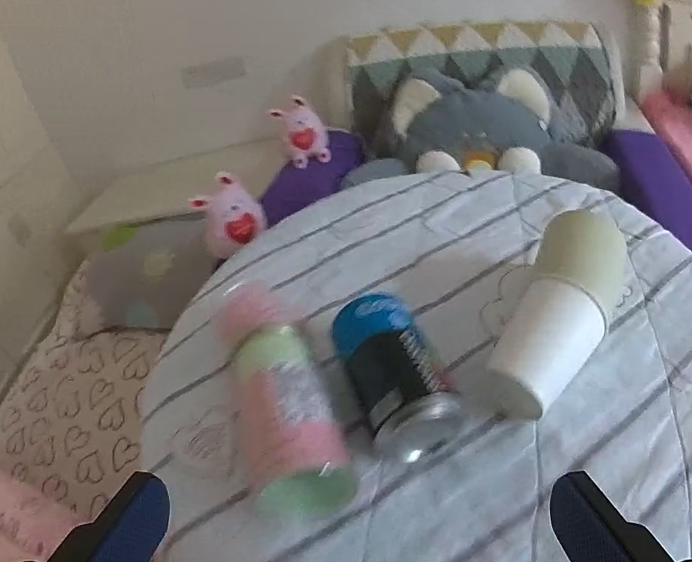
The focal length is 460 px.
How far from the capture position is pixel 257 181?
132.3cm

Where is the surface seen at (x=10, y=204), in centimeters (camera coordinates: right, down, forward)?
(-140.6, -37.5, 155.2)

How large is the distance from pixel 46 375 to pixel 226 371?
1137mm

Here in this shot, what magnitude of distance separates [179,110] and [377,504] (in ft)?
5.284

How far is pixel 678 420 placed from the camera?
0.255m

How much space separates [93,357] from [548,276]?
124.0cm

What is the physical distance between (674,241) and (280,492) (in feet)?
1.482

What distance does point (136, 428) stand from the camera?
93.5 cm

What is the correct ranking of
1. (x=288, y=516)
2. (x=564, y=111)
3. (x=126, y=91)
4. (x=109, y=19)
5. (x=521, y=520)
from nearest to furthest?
(x=521, y=520) → (x=288, y=516) → (x=564, y=111) → (x=109, y=19) → (x=126, y=91)

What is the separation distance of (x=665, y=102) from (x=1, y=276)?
237.6 centimetres

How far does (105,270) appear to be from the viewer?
125.8 centimetres

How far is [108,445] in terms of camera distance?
0.915m

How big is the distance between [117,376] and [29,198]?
114.9cm

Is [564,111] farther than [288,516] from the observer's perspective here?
Yes

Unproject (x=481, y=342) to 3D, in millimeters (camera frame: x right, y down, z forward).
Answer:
(110, 49, 362)

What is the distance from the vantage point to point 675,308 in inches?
13.01

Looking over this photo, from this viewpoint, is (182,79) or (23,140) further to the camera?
(23,140)

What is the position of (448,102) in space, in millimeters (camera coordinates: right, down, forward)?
(224, -406, 962)

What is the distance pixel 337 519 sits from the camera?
27.3 cm

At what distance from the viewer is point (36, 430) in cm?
101.2

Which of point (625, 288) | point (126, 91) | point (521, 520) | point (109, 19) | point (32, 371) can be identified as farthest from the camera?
point (126, 91)

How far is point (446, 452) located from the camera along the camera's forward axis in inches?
11.57

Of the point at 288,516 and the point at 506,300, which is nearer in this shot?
the point at 288,516
